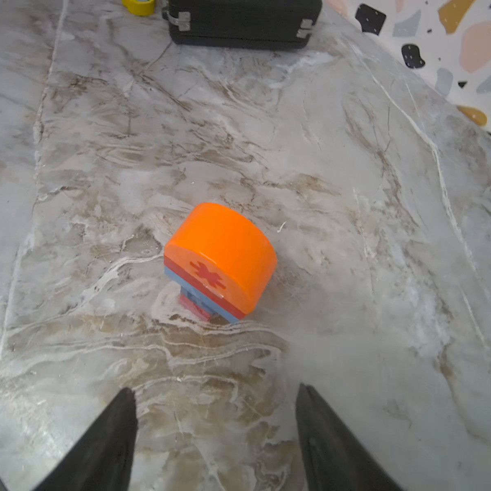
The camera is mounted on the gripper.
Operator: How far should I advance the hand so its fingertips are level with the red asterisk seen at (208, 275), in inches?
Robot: 2.7
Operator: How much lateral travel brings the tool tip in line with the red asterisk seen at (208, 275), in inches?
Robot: 0.3 to the left
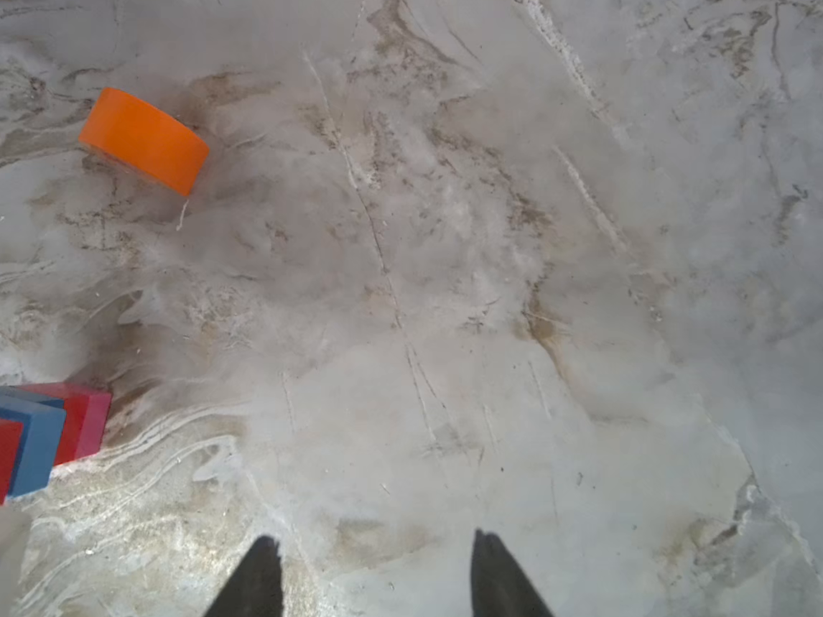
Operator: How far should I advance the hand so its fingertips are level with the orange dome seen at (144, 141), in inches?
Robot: 7.9
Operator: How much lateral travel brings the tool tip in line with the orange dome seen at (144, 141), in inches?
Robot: 5.0 to the left
